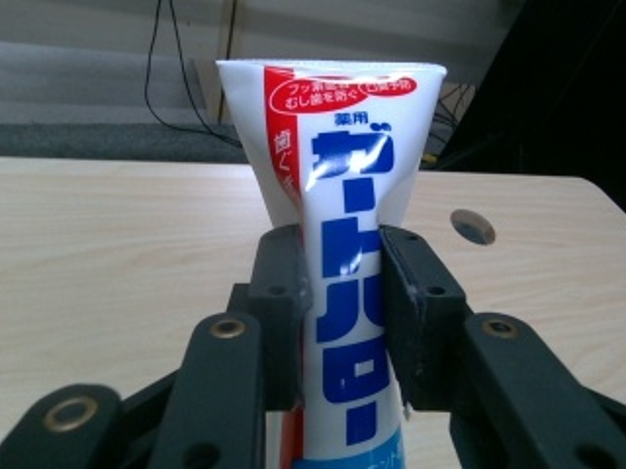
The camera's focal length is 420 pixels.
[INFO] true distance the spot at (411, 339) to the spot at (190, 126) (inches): 59
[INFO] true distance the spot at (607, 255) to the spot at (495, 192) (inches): 5
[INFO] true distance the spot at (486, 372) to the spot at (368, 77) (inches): 3
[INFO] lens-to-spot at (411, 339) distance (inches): 3
